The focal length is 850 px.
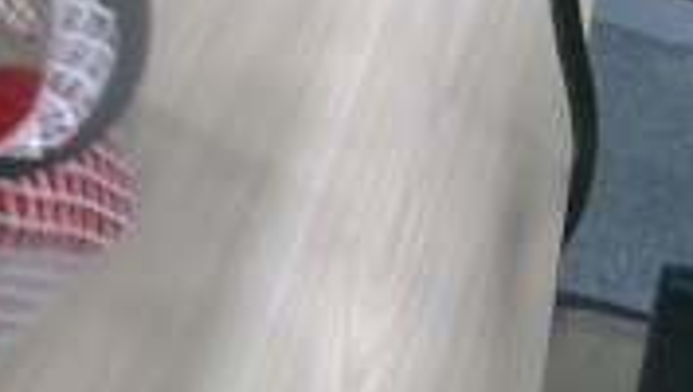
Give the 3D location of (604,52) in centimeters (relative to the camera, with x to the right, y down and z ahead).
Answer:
(43.8, -24.8, 164.2)

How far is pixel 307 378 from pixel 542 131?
0.635 feet

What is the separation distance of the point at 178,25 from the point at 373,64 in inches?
4.02

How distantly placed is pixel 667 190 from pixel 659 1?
47.5 centimetres

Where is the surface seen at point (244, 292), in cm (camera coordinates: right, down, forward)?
(-4.2, 3.9, 34.4)

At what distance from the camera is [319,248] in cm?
36.8

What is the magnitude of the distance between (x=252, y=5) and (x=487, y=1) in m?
0.14

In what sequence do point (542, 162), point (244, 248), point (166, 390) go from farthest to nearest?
point (542, 162) > point (244, 248) > point (166, 390)

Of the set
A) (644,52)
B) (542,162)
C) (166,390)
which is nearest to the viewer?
(166,390)

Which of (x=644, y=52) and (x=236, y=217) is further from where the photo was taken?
(x=644, y=52)

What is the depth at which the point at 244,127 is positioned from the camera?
401 mm

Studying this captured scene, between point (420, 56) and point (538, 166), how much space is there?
0.273 ft

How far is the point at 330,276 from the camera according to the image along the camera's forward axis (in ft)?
1.19

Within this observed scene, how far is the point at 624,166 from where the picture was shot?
57.68 inches

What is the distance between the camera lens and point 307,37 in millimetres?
452

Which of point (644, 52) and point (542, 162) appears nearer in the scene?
point (542, 162)

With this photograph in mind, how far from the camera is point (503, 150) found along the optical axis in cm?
43.7

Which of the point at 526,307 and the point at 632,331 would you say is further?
the point at 632,331

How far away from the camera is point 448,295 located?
37.2 cm

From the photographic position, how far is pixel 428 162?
1.374 ft

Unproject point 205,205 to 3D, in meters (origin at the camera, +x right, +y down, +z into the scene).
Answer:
(-0.061, 0.004, 0.365)

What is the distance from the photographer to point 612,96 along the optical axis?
5.140 feet

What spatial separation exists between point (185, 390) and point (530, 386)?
13.8 centimetres
